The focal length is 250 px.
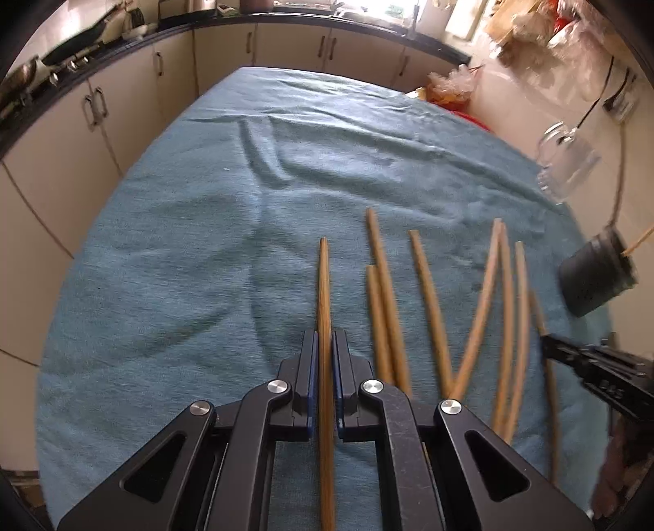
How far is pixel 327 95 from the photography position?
0.930ft

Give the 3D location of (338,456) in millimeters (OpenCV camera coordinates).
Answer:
(7, 93, 101)

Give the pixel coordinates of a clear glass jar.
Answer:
(568,163)

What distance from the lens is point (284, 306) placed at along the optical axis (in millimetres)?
135

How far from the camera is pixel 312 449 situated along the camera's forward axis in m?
0.102

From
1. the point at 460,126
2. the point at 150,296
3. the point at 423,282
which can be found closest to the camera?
the point at 150,296

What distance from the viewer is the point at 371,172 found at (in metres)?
0.207

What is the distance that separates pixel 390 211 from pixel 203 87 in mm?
1523

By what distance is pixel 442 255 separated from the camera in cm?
17.6

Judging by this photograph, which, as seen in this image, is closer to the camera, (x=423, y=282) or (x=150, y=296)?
(x=150, y=296)

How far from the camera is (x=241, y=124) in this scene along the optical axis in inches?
8.38

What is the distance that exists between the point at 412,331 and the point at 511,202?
9.83 inches

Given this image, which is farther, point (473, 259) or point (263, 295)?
point (473, 259)

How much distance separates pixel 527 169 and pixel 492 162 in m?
0.154

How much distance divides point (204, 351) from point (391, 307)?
0.350ft

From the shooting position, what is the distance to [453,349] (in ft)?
0.464

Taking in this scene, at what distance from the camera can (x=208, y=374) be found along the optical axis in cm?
11.0

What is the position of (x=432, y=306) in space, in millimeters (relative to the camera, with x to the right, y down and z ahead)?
(68, 22, 149)
